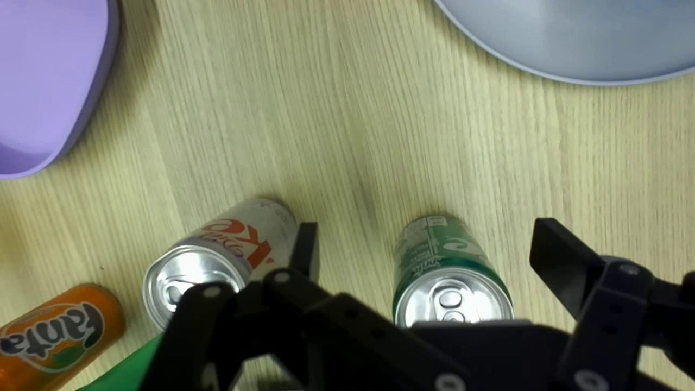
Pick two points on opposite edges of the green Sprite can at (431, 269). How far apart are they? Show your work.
Physical size ~ 4.8 cm
Edges: (394, 272), (491, 266)
Apparent size = sqrt((491 - 394)**2 + (272 - 266)**2) = 97 px
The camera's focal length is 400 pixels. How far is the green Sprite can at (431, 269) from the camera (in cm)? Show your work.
Depth = focal length * physical size / apparent size = 400 * 4.8 / 97 = 19.8 cm
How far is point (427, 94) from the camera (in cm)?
26.7
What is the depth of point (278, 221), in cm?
26.0
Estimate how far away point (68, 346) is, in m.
0.265
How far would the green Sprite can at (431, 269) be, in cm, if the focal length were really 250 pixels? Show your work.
Depth = focal length * physical size / apparent size = 250 * 4.8 / 97 = 12.4 cm
